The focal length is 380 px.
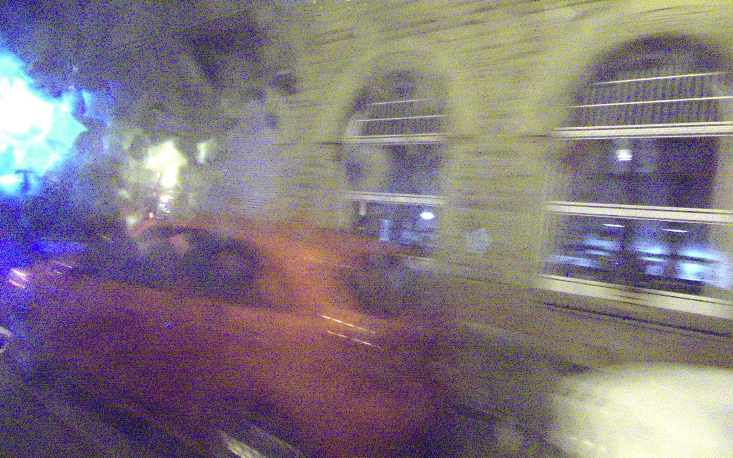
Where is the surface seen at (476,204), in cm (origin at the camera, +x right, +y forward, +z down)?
(147, 510, -46)

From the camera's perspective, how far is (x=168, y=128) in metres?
7.81

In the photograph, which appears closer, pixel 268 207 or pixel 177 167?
pixel 268 207

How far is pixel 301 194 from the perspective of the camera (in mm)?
6754

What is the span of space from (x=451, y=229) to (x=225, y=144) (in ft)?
18.2

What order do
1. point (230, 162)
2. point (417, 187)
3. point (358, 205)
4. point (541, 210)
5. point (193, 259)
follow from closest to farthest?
point (193, 259), point (541, 210), point (358, 205), point (230, 162), point (417, 187)

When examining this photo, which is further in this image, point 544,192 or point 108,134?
point 108,134

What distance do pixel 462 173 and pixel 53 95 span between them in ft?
47.5

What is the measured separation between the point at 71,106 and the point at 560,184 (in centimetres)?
1404

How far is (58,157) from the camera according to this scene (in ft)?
44.7

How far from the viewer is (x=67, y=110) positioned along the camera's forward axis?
1197 cm

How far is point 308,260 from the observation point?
2.03 meters

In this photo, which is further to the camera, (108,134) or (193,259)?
(108,134)

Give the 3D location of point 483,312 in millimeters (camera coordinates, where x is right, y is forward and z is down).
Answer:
(1526, 4993, 936)

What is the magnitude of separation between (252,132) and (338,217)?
9.56 feet

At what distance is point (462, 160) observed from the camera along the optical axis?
17.4 feet

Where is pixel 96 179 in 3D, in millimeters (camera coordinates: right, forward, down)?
(-8602, 11937, -1832)

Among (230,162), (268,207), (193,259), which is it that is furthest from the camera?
(230,162)

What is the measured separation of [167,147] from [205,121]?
2.02 metres

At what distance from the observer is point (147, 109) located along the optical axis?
31.5 ft

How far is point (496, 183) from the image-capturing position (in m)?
5.00

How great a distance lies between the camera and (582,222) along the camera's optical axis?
4.84m

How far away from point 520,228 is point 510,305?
3.15ft
